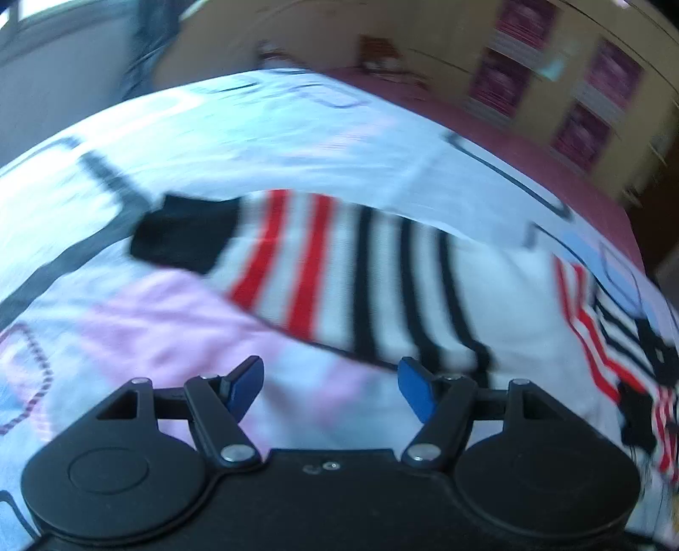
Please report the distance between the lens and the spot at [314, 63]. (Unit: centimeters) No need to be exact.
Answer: It's roughly 110cm from the lens.
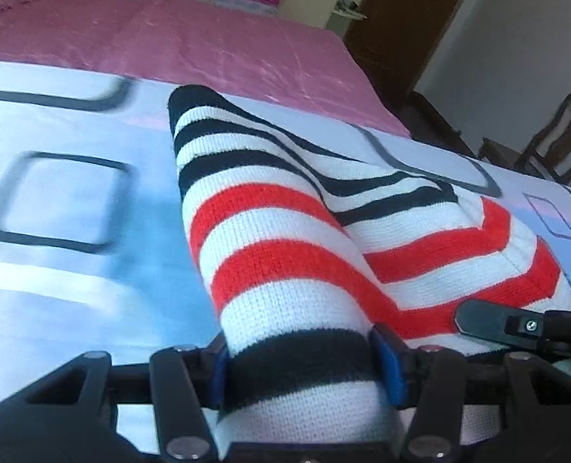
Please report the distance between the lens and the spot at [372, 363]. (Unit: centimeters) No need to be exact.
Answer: It's roughly 12cm from the lens.
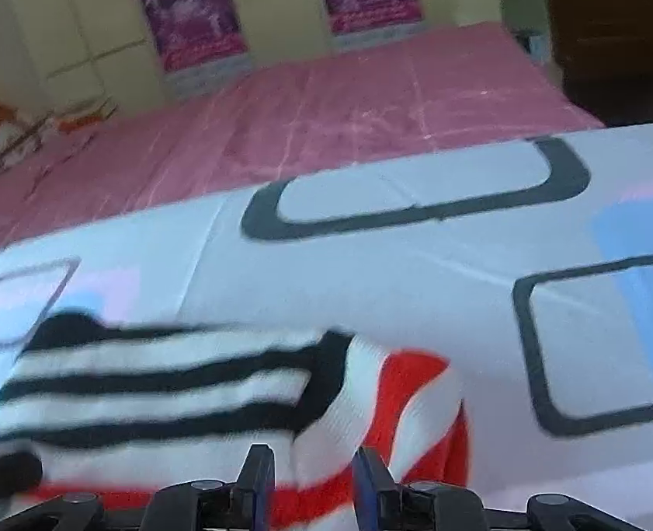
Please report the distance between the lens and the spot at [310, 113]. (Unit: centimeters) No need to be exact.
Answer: It's roughly 133cm from the lens.
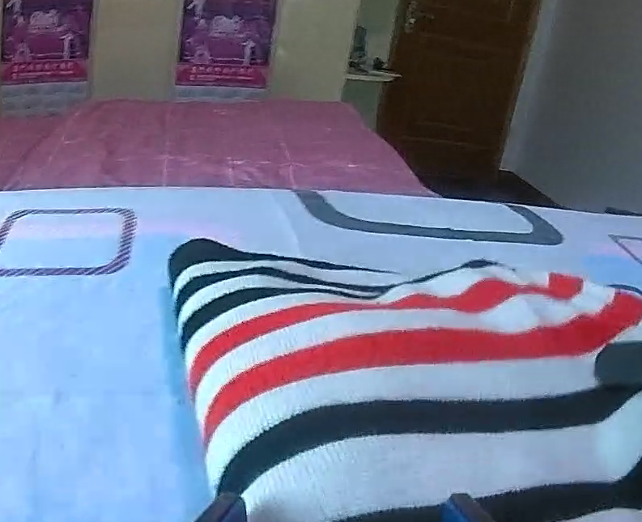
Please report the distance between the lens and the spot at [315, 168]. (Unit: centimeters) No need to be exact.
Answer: It's roughly 137cm from the lens.
